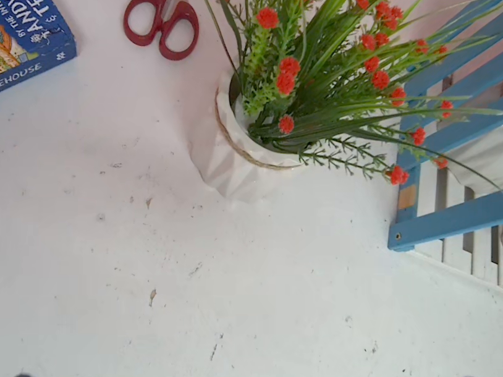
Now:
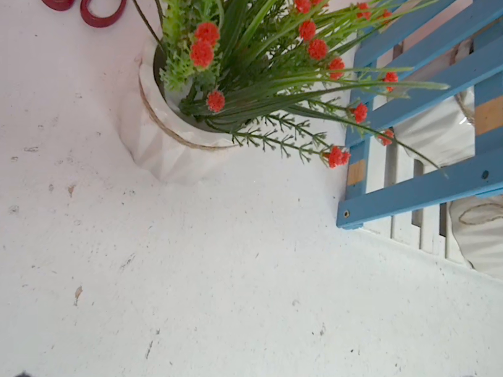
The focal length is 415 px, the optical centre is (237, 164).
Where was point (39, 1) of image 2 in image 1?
[125, 37]
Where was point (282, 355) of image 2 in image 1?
[336, 368]
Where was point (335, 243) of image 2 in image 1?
[386, 265]
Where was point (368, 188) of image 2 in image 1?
[419, 212]
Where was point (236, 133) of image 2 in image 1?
[303, 153]
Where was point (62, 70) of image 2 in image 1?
[142, 97]
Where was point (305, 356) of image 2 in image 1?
[358, 372]
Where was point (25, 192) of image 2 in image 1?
[110, 202]
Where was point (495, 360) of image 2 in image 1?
out of view
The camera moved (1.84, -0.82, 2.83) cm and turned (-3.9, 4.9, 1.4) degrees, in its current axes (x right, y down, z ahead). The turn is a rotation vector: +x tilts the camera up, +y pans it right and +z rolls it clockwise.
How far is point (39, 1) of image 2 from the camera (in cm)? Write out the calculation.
In image 1: (125, 37)
Lens distortion: small, but non-square pixels can throw off triangulation
Depth by eye: about 30.1 cm
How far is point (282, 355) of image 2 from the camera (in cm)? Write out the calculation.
In image 1: (336, 368)
Lens distortion: small, but non-square pixels can throw off triangulation
Depth by eye: about 30.4 cm
